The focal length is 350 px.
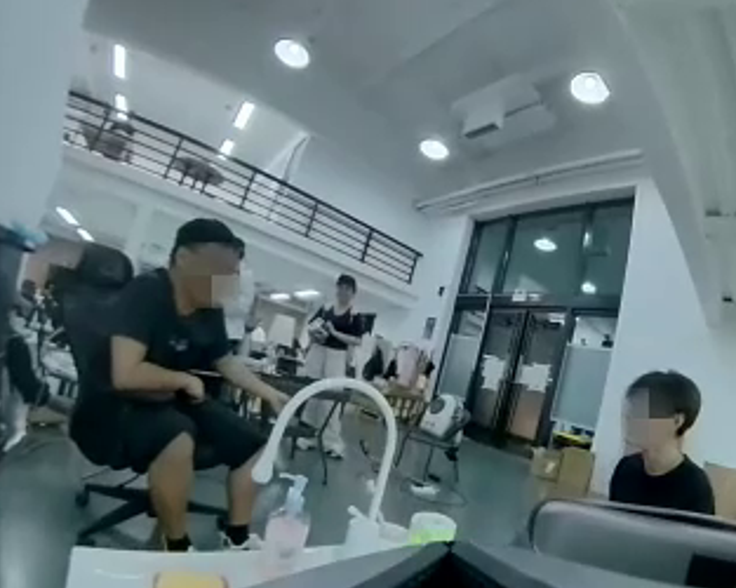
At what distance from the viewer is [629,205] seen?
478.0 cm

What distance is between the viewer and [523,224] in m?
6.269

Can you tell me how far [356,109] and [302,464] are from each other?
20.039 ft

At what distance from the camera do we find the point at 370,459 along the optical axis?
3073mm

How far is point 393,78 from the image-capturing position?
5.586 metres

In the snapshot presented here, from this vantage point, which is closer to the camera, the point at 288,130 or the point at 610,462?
the point at 610,462

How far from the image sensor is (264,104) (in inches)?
238.67

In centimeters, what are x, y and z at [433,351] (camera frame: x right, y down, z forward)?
(119.3, 104.2, 639.8)

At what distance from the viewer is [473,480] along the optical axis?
302.7 centimetres

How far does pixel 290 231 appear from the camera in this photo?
627.5 centimetres

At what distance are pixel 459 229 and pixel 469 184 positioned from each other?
0.880m

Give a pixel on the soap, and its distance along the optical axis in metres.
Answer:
(191, 586), 0.382 metres

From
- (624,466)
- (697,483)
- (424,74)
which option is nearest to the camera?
(697,483)

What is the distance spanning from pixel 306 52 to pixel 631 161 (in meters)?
4.946

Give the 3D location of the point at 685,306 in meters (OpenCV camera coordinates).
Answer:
(3.832, -0.023, 3.330)

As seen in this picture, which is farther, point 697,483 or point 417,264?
point 417,264

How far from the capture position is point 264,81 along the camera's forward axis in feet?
19.400

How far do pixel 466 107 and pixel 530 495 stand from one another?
219.81 inches
